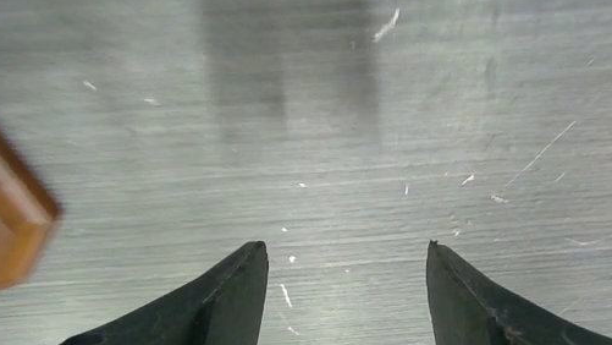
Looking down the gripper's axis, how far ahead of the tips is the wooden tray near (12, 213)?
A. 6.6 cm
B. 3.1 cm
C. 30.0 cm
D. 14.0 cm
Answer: B. 3.1 cm
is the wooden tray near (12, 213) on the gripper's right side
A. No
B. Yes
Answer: A. No
